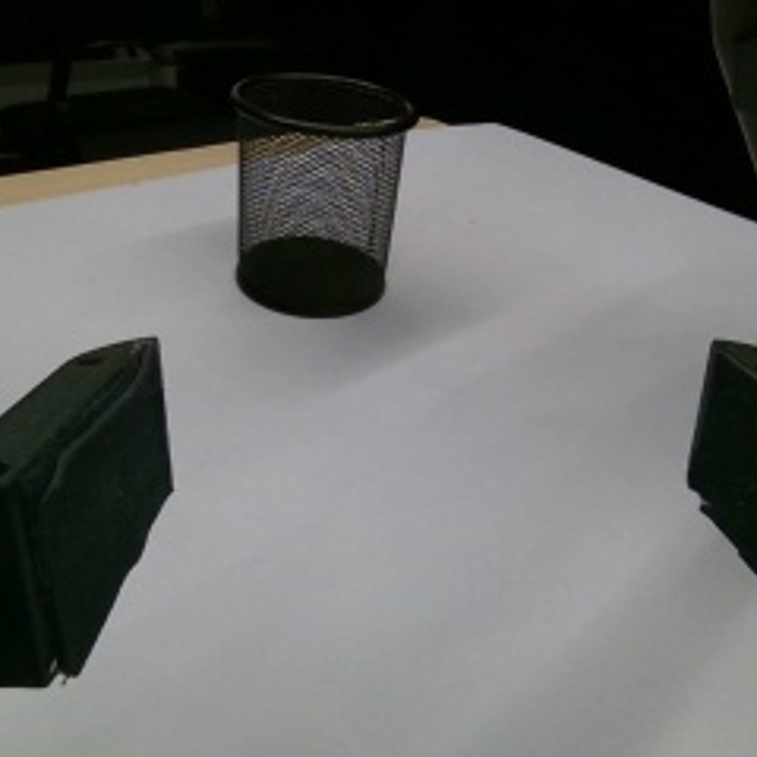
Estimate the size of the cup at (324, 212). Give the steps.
Real size: about 12.6 cm
Edges: (324, 77), (324, 316)
Size in pixels = 316 - 77 = 239 px
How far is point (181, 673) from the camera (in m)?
0.194
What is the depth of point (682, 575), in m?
0.247
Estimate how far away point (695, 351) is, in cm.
37.8
